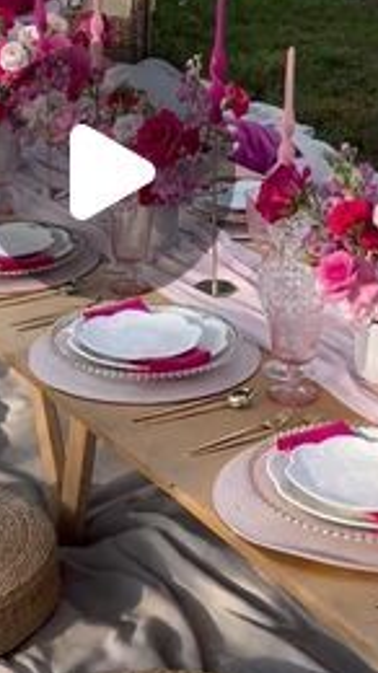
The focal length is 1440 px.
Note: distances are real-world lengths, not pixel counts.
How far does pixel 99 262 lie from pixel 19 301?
0.81 ft

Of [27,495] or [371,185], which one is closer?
[371,185]

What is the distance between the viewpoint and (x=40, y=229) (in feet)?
9.92

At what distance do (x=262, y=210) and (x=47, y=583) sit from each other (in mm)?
782

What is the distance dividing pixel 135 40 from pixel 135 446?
3.13 meters

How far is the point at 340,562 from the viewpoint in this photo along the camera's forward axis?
1924 millimetres

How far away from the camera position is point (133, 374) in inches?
94.6

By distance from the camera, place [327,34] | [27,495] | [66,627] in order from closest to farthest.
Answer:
1. [66,627]
2. [27,495]
3. [327,34]

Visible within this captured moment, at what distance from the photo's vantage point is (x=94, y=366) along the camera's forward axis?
7.99 ft

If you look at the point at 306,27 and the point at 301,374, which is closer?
the point at 301,374

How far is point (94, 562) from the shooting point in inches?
117

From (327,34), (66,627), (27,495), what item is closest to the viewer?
(66,627)

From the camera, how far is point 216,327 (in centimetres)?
256

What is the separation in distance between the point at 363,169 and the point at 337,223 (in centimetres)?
29

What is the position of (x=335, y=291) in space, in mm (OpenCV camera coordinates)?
(227, -71, 2260)

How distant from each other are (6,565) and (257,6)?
19.4 feet

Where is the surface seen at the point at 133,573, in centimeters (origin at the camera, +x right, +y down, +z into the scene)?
(-11, 46, 290)

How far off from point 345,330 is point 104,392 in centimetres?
52

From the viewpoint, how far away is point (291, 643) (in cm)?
269

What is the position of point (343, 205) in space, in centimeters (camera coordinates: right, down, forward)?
(24, -21, 228)

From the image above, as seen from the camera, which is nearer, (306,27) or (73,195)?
(73,195)

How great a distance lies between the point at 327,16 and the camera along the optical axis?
776 cm

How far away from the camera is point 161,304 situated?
2776 millimetres
